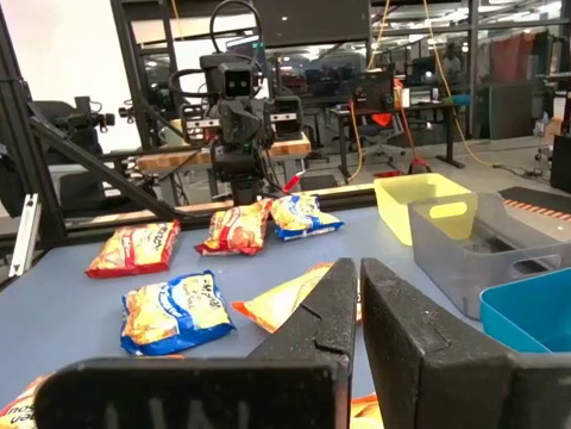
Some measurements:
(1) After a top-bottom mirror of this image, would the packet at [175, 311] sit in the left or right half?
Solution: Left
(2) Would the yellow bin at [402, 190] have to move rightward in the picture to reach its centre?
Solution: No
